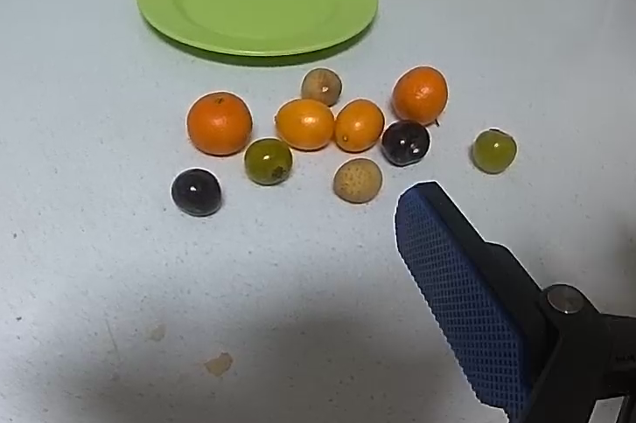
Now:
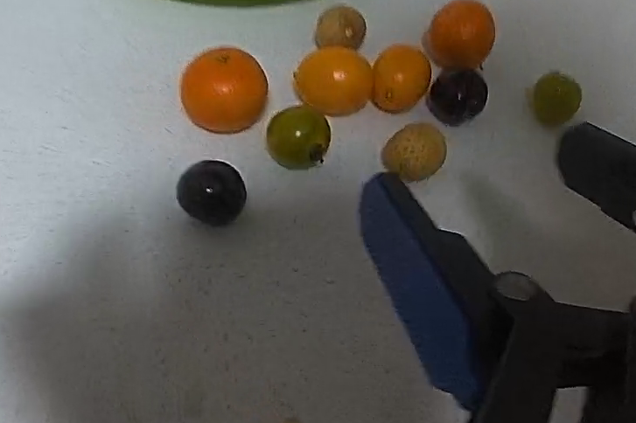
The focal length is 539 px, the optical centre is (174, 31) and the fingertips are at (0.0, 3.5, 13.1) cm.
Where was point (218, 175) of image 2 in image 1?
[201, 179]
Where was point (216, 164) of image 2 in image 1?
[201, 172]
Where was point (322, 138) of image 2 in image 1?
[284, 163]
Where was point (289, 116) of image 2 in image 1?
[261, 145]
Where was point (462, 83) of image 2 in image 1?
[407, 133]
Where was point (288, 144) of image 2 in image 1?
[258, 165]
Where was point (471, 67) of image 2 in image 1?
[421, 121]
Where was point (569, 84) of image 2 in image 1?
[507, 140]
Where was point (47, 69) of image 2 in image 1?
[93, 100]
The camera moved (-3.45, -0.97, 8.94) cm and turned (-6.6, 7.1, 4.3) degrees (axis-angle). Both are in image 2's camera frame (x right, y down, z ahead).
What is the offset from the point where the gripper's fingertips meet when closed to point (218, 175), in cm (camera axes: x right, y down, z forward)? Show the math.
Same point in image 1: (201, 179)
Lens distortion: small
With the camera's turn undone = (201, 179) rotated by (6.6, -7.1, -4.3) degrees = (143, 114)
Shift in x = 143 - 218 = -75 px
Pixels from centre = 143 - 174 = -31 px
Depth = (focal length × move right - pixels from centre × move ahead) / shift = (539 × (-3.45) - (-31) × 8.94) / (-75) = (-1859.55 - (-277.14)) / (-75) = -1582.41 / (-75) = 21.1 cm
Right of the camera ≈ 1.8 cm
Down from the camera ≈ 5.8 cm
Offset = (right, down, depth) - fingertips = (1.8, 5.8, 21.1) - (0.0, 3.5, 13.1) = (1.8, 2.3, 8.0) cm
Between the fingers? no
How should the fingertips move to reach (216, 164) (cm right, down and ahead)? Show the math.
Same point in image 1: (201, 172)
Lens distortion: small
With the camera's turn undone = (201, 172) rotated by (6.6, -7.1, -4.3) degrees = (142, 107)
Shift in x = 142 - 216 = -74 px
Pixels from centre = 142 - 174 = -32 px
Depth = (focal length × move right - pixels from centre × move ahead) / shift = (539 × (-3.45) - (-32) × 8.94) / (-74) = (-1859.55 - (-286.08)) / (-74) = -1573.47 / (-74) = 21.3 cm
Right of the camera ≈ 1.7 cm
Down from the camera ≈ 5.4 cm
Offset = (right, down, depth) - fingertips = (1.7, 5.4, 21.3) - (0.0, 3.5, 13.1) = (1.7, 1.9, 8.2) cm
Between the fingers? no
